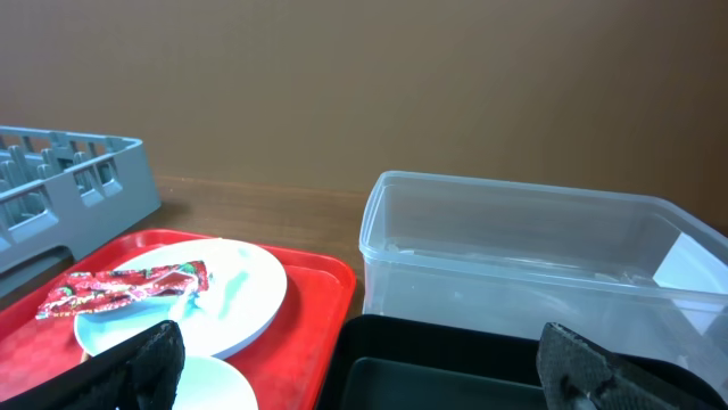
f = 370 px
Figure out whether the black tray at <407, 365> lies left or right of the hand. Right.
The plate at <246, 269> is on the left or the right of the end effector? Left.
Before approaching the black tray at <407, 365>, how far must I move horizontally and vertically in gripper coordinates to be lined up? 3.9 cm right / 18.2 cm down.
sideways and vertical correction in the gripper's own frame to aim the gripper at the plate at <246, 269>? 12.9 cm left / 16.5 cm down.
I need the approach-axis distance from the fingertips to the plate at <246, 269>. 27.1 cm.
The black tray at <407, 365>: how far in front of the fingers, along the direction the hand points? 15.5 cm.
